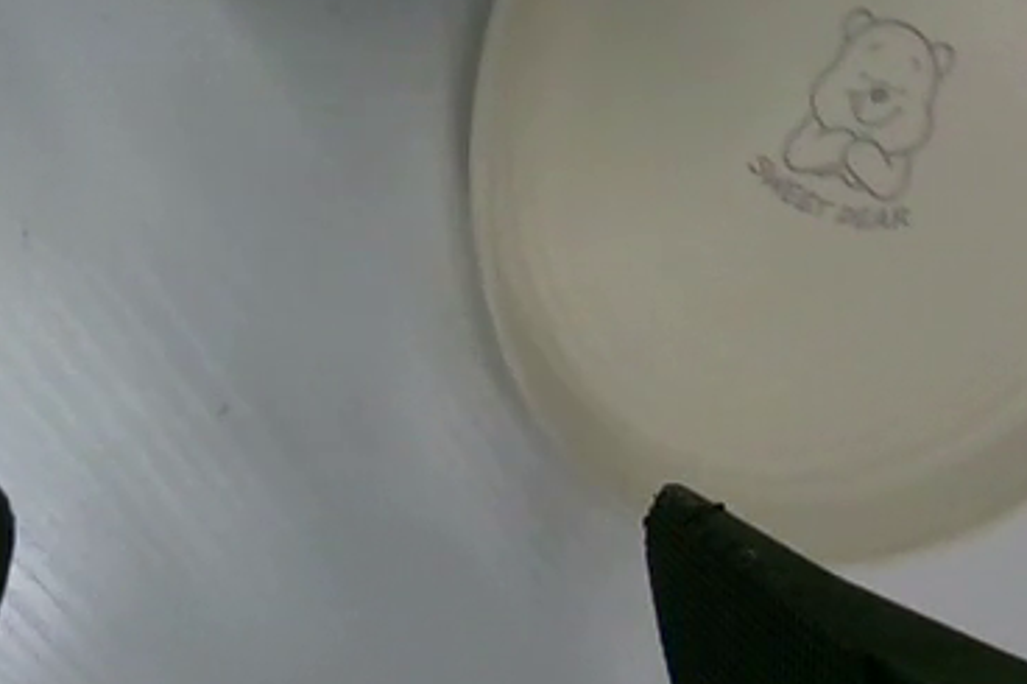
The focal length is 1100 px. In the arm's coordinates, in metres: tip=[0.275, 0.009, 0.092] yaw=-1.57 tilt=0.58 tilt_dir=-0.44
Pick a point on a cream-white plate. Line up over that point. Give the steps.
Cream-white plate: pixel (855, 166)
Where the gripper would land: (233, 329)
Error right in the picture ≈ 0.142 m
Error up in the picture ≈ 0.027 m
Picture right, in the arm's axes = (cos(yaw), sin(yaw)) = (cos(-1.57), sin(-1.57)) = (0.001, -1.000)
Picture up, in the arm's axes = (-sin(yaw), cos(yaw)) = (1.000, 0.001)
Move = error right × picture right + error up × picture up = 0.142 × (0.001, -1.000) + 0.027 × (1.000, 0.001) = (0.027, -0.142) m
Goal = tip + move = (0.275, 0.009) + (0.027, -0.142) = (0.302, -0.133) m
Distance to move = √(0.027² + (-0.142)²) = 0.145 m
Lined up before moving (within 0.02 m)? 0.145 ≥ 0.02, so no
